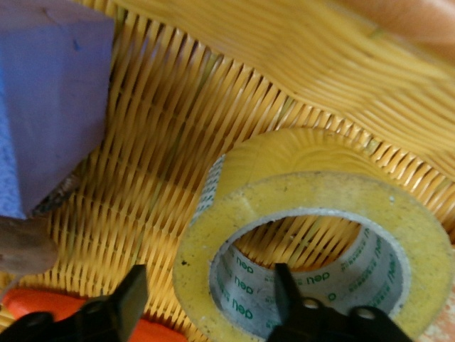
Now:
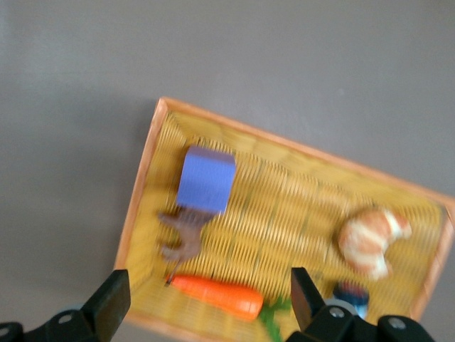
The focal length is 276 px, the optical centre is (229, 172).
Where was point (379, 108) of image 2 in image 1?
out of view
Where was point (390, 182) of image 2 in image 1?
out of view
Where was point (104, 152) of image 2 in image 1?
out of view
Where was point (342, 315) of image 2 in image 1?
on the gripper
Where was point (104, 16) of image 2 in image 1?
out of view
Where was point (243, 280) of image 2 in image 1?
[160, 315]
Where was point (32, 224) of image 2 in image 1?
out of view
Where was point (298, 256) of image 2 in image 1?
hidden
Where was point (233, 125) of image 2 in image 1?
out of view
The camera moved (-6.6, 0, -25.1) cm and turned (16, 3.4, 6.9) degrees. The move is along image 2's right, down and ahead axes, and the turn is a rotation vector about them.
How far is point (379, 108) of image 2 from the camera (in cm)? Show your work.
In image 1: out of view, so can't triangulate
Depth by eye ≈ 37.8 cm
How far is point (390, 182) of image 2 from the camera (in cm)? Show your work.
In image 1: out of view, so can't triangulate
Depth by eye ≈ 32.0 cm
